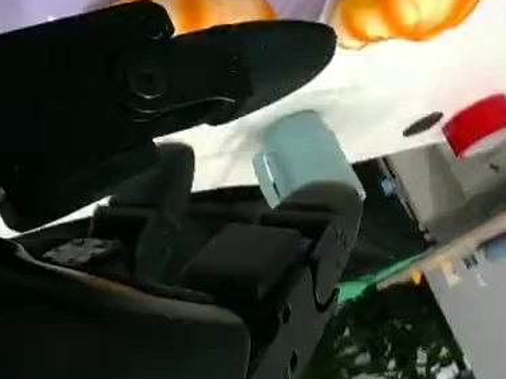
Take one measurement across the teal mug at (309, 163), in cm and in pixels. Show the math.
Real size ≈ 8.6 cm
Edge pixels: (261, 188), (340, 148)
Apparent size = √((340 − 261)² + (188 − 148)²) = 89 px
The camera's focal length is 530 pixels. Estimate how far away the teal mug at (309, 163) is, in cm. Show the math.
Depth = focal length × real size / apparent size = 530 × 8.6 / 89 = 51.2 cm
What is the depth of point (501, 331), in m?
2.604
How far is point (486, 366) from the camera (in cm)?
269.4
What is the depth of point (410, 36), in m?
0.364
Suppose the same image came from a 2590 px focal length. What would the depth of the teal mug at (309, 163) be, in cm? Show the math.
Depth = focal length × real size / apparent size = 2590 × 8.6 / 89 = 250.3 cm
